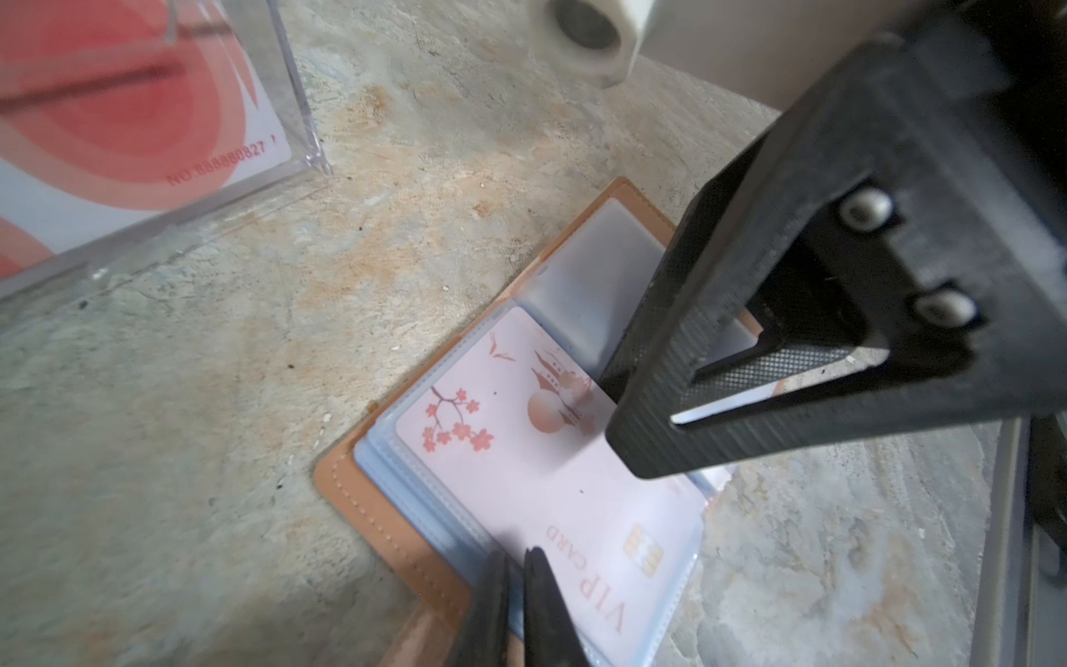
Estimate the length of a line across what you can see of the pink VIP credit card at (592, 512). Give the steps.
Physical span ~ 9.2 cm
Opposite edges: (452, 367), (671, 593)
Apparent span = sqrt((671 - 452)**2 + (593 - 367)**2) = 315 px
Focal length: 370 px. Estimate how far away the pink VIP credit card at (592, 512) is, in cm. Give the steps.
Depth = focal length * physical span / apparent span = 370 * 9.2 / 315 = 10.8 cm
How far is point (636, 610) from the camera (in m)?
0.11
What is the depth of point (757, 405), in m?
0.09
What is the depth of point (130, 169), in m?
0.10
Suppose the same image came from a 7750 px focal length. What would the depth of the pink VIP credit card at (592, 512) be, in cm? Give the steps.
Depth = focal length * physical span / apparent span = 7750 * 9.2 / 315 = 226.3 cm
